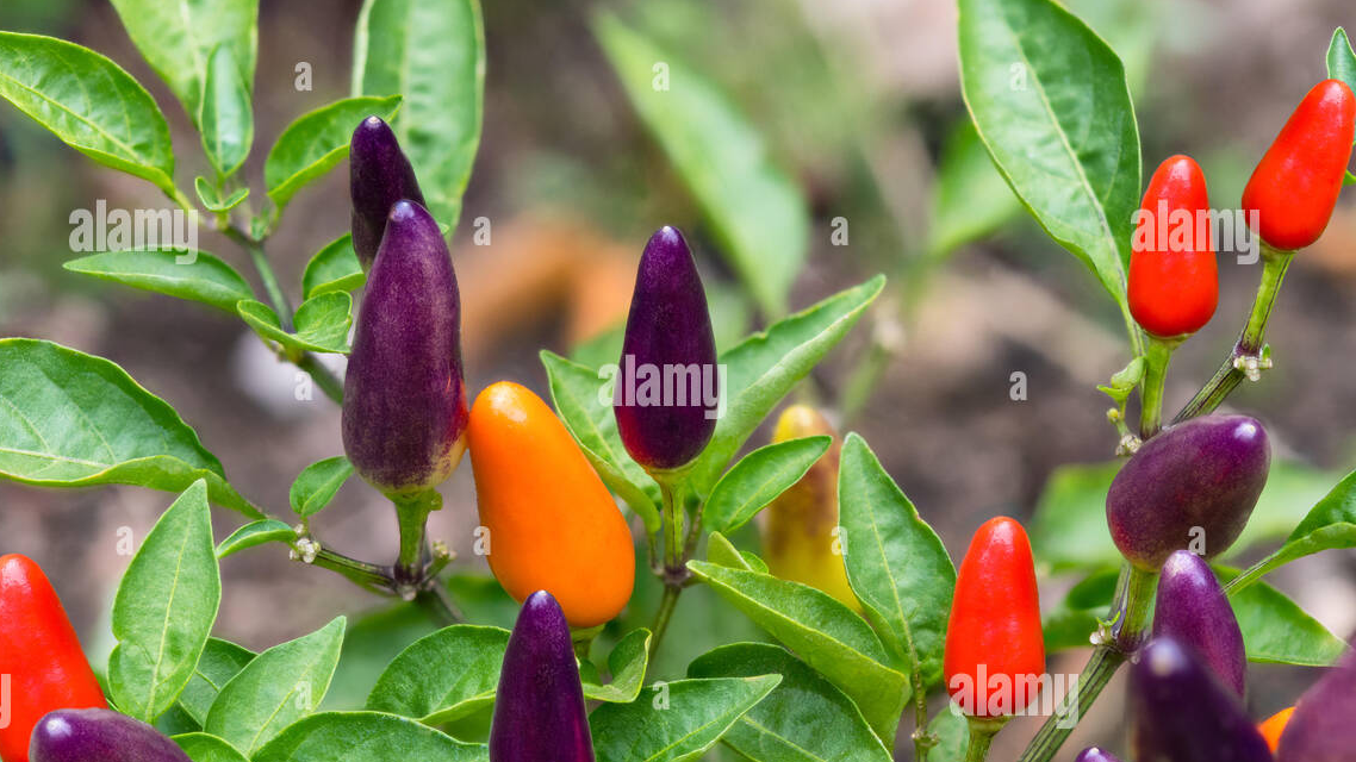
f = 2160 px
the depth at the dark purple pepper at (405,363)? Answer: Around 8.9 inches.
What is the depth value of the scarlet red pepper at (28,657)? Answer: Around 8.8 inches.
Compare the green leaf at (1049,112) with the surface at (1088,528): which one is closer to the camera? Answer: The green leaf at (1049,112).
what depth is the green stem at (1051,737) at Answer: Around 9.6 inches.
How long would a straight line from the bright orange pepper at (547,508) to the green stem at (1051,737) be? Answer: Around 2.5 inches.
